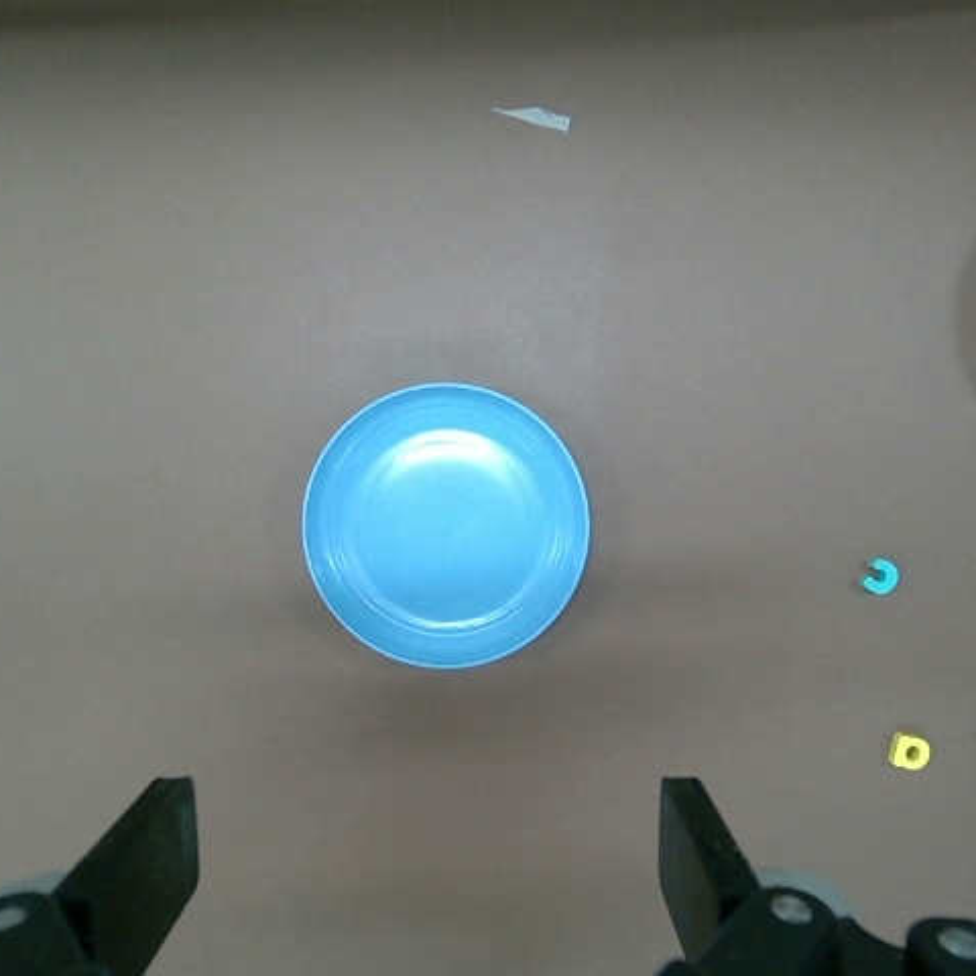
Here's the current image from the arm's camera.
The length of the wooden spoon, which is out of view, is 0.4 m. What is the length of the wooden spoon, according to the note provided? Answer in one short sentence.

The wooden spoon is 0.4 m long.

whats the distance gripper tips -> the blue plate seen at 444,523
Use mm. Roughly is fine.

400

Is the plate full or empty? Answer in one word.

Empty

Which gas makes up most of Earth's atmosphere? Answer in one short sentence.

Nitrogen makes up most of Earth's atmosphere.

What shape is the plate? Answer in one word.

Round

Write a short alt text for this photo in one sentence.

A blue plate lies on a brownish-grey surface with two small coloured pieces to its right and a pale scrap above it.

